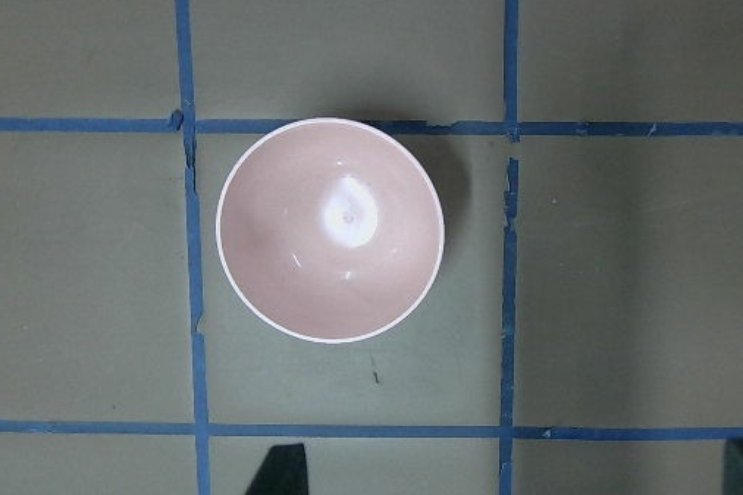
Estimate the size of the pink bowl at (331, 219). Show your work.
Actual size ≈ 15.3 cm
Edges: (216, 231), (442, 231)
Apparent size = 442 - 216 = 226 px
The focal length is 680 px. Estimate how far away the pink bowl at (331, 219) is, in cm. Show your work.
Distance = focal length · actual size / apparent size = 680 · 15.3 / 226 = 46.0 cm
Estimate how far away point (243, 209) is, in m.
0.474
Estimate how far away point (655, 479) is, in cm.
54.2
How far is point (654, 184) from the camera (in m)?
0.510
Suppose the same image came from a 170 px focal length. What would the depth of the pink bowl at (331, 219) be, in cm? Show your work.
Distance = focal length · actual size / apparent size = 170 · 15.3 / 226 = 11.5 cm
